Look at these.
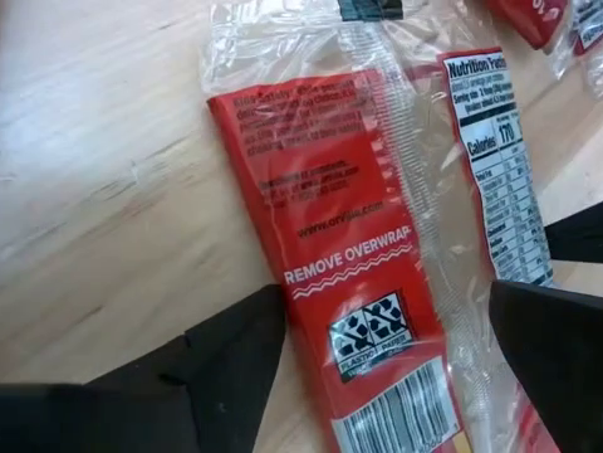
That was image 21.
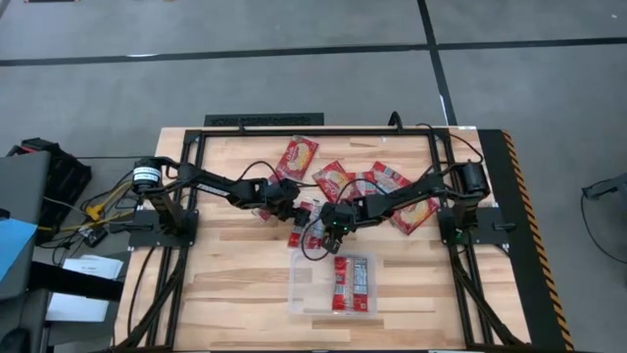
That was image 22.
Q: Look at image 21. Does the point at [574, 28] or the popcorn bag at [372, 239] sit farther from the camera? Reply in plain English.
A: The point at [574, 28] is deeper.
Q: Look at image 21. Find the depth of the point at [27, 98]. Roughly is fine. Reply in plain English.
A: 3 inches from the camera.
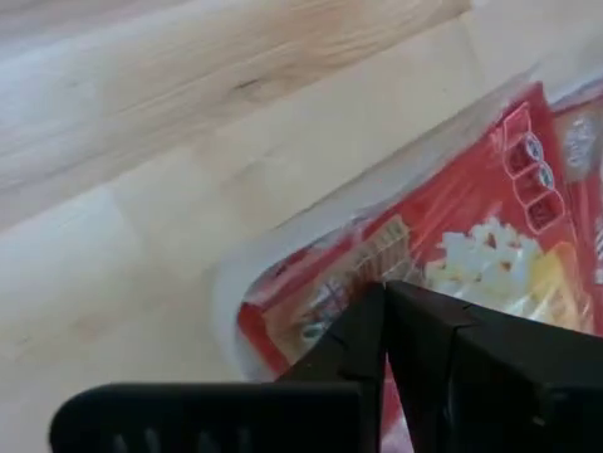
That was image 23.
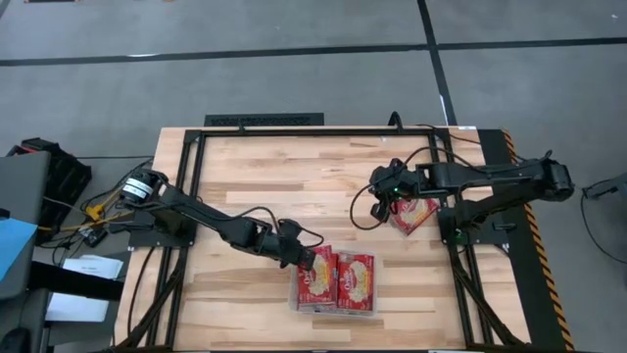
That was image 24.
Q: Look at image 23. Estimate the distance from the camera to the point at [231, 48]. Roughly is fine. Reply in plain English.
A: Roughly 6 inches.
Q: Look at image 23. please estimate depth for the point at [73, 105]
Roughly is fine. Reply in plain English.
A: About 5 inches from the camera.
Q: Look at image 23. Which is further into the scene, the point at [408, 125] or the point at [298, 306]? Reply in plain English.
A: Probably the point at [408, 125].
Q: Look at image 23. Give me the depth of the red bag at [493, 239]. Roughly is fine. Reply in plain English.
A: Somewhere near 8 inches.
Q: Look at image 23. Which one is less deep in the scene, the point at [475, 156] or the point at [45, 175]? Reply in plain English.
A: The point at [45, 175] is nearer the lens.
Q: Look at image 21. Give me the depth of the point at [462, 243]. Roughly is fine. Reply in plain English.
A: Its depth is about 5 inches.
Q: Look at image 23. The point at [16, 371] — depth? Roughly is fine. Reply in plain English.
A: It's roughly 5 inches from the lens.
